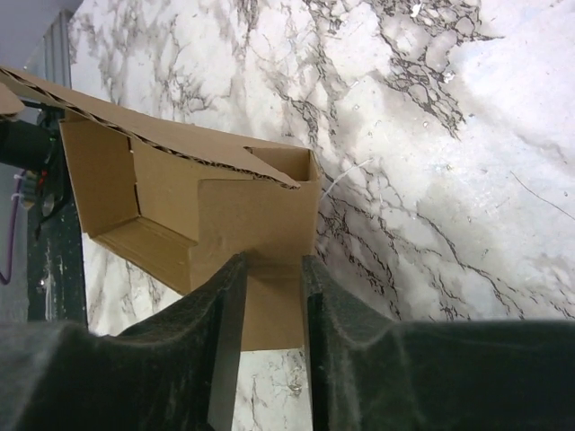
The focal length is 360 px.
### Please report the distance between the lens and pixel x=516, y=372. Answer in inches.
About 1.2 inches.

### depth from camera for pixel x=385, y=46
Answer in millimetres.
Approximately 227 millimetres.

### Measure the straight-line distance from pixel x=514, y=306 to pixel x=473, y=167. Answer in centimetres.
Around 7.1 centimetres, point to point.

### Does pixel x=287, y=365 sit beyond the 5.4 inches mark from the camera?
Yes.

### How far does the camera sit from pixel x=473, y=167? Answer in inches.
Its depth is about 7.2 inches.

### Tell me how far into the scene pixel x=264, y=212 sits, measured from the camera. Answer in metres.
Roughly 0.149 metres.

